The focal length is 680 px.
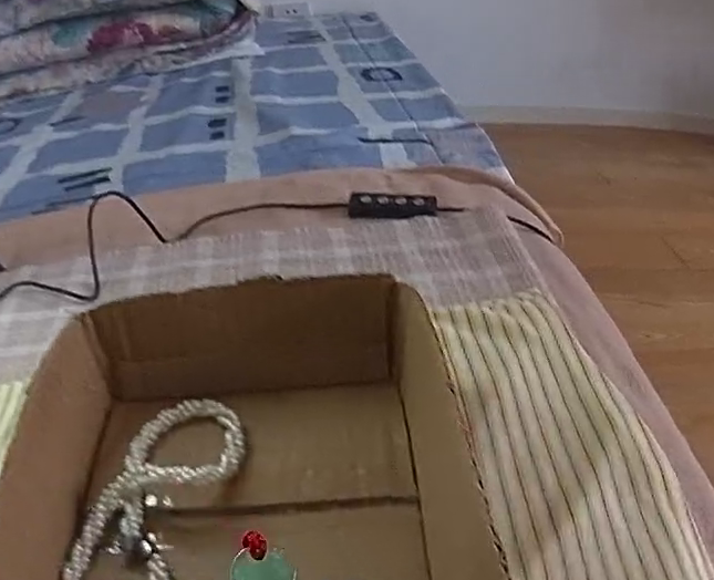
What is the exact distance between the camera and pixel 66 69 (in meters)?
1.044

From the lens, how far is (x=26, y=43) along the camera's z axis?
1004 mm

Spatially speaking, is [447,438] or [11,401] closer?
[447,438]

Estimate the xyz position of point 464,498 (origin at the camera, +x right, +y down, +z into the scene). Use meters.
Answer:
(0.037, 0.069, 0.222)

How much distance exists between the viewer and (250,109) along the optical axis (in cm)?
83.7

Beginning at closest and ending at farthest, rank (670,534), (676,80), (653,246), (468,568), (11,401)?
1. (468,568)
2. (670,534)
3. (11,401)
4. (653,246)
5. (676,80)

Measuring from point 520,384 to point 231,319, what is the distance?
5.81 inches

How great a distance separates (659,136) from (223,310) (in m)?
1.644

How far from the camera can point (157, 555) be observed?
0.250 m

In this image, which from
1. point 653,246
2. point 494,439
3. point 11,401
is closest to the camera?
point 494,439

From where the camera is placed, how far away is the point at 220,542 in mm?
261

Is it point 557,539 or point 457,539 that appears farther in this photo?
point 557,539

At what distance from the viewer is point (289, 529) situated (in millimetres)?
267

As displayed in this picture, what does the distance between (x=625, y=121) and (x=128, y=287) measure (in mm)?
1601

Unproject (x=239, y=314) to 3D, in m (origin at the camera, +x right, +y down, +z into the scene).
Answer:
(-0.056, 0.011, 0.324)

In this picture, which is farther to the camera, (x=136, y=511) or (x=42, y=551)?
(x=136, y=511)

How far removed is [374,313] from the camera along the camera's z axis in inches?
12.80

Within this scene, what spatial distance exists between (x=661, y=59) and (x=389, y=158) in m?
1.336

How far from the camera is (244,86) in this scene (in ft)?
3.056

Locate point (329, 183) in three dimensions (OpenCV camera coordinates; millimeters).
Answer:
(-22, -91, 573)

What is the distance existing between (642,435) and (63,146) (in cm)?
74.7

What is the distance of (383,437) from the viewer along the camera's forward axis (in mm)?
305

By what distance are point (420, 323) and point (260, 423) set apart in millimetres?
90
